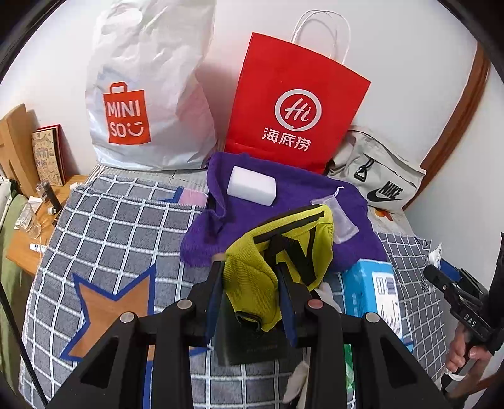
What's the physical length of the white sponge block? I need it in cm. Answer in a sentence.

A ruler laid along the white sponge block would read about 8.1 cm.

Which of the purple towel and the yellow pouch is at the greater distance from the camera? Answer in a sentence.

In this photo, of the purple towel and the yellow pouch, the more distant one is the purple towel.

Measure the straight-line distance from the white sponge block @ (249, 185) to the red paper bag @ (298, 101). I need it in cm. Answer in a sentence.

In the real scene, the white sponge block @ (249, 185) and the red paper bag @ (298, 101) are separated by 17.5 cm, point to point.

